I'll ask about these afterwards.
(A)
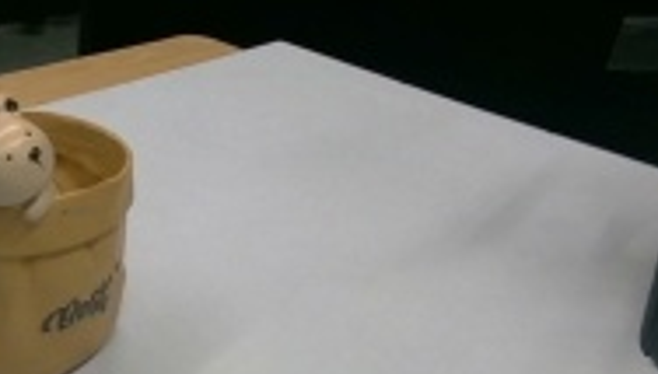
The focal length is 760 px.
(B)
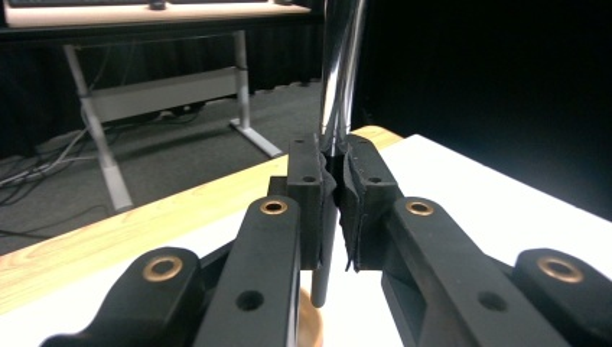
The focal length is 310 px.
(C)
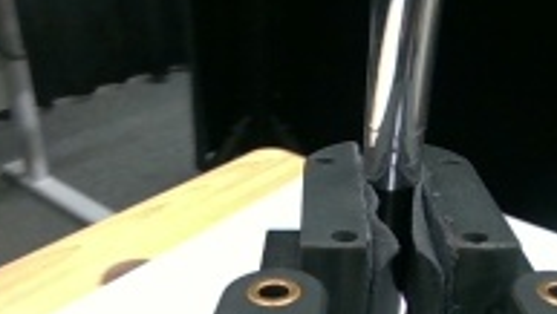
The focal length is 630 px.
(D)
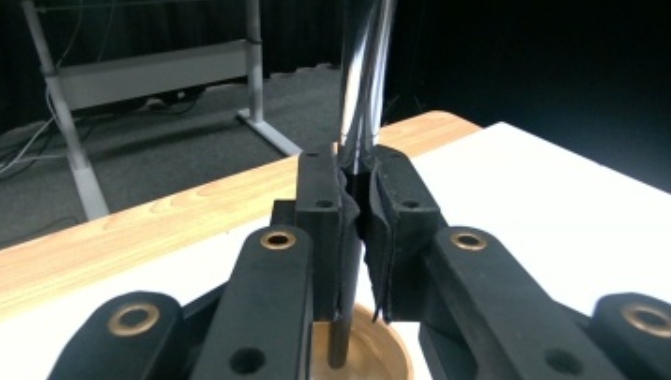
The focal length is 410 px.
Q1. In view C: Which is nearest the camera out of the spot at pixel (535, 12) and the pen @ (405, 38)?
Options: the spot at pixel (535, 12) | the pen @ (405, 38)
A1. the pen @ (405, 38)

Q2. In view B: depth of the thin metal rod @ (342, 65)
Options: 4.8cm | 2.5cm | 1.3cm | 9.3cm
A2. 9.3cm

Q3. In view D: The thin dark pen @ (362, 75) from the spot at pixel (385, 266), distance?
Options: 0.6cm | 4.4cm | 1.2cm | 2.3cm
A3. 4.4cm

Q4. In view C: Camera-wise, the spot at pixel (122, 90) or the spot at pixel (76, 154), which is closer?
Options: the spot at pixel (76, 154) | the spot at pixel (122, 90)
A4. the spot at pixel (76, 154)

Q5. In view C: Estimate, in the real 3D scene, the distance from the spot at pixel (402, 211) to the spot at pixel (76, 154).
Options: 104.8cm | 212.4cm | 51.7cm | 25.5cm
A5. 212.4cm

